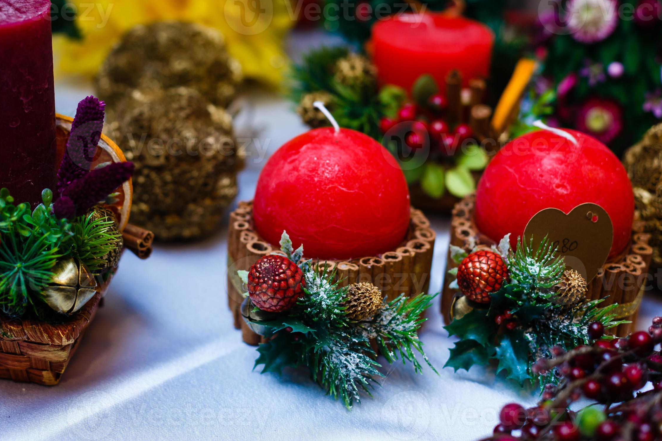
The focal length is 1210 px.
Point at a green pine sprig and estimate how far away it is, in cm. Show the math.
Position in the image: (527, 314)
Endpoints: (456, 370), (565, 267)
Size in the image = sqrt((565 - 456)**2 + (370 - 267)**2) = 150 px
True size ~ 7.3 cm
Depth = focal length * true size / size in the image = 1210 * 7.3 / 150 = 58.9 cm
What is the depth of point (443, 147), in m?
0.729
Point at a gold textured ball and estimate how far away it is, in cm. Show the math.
Position in the image: (177, 160)
Endpoints: (155, 89), (202, 236)
Size in the image = sqrt((202 - 155)**2 + (236 - 89)**2) = 154 px
True size ~ 9.1 cm
Depth = focal length * true size / size in the image = 1210 * 9.1 / 154 = 71.5 cm
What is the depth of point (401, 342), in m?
0.595
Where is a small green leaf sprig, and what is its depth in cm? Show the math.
Position in the image: (339, 334)
Endpoints: (257, 314), (424, 352)
Size in the image = sqrt((424 - 257)**2 + (352 - 314)**2) = 171 px
True size ~ 8.4 cm
Depth = focal length * true size / size in the image = 1210 * 8.4 / 171 = 59.4 cm
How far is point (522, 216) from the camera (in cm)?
61.6
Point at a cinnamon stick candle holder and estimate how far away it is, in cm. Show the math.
Position in the image: (348, 271)
Endpoints: (227, 266), (430, 261)
Size in the image = sqrt((430 - 227)**2 + (266 - 261)**2) = 203 px
True size ~ 10.4 cm
Depth = focal length * true size / size in the image = 1210 * 10.4 / 203 = 62.0 cm
